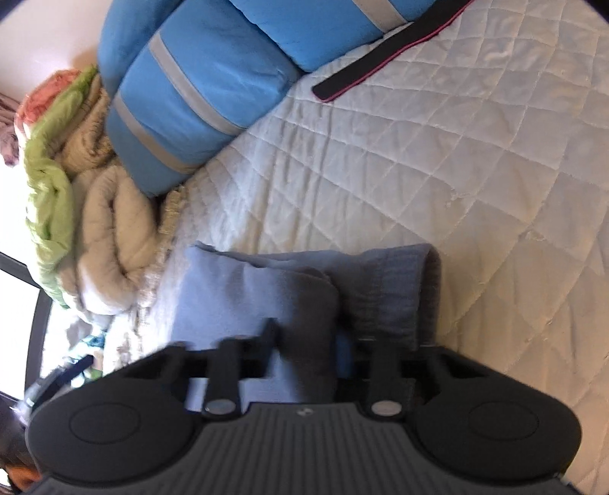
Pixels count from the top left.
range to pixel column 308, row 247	27 cm
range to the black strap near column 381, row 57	29 cm
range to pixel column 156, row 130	57 cm
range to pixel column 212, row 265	21 cm
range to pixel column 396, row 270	13 cm
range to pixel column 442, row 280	16 cm
